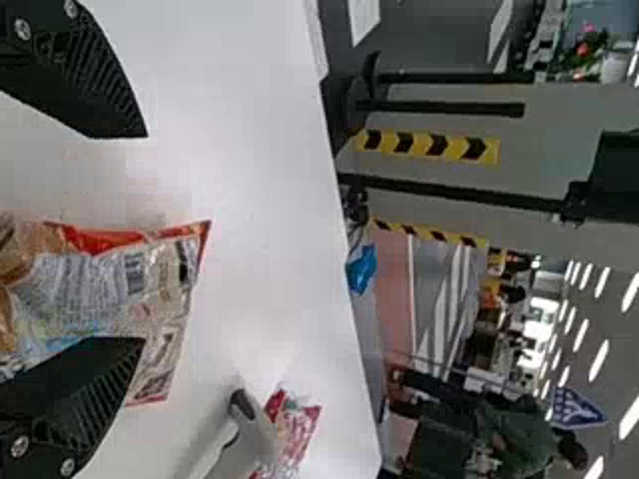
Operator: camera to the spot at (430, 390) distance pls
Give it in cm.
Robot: Roughly 480.6 cm.
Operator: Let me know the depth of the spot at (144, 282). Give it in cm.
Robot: I'd estimate 32.7 cm.
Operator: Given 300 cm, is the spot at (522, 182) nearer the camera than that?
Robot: yes
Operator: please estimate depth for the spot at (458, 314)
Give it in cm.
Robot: I'd say 854.9 cm.
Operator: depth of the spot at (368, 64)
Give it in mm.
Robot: The spot at (368, 64) sits about 2601 mm away.
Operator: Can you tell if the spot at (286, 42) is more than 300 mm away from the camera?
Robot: yes
